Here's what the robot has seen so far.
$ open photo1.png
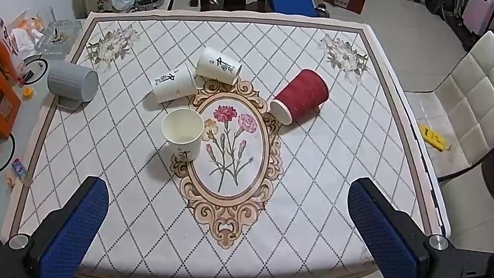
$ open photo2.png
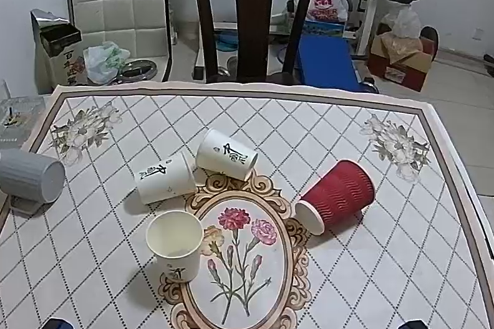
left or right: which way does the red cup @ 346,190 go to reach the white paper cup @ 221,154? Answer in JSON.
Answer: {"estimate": "left"}
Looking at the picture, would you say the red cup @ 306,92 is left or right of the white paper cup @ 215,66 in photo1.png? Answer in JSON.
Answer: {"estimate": "right"}
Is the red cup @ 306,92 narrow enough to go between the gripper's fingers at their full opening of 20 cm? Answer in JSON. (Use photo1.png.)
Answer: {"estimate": true}
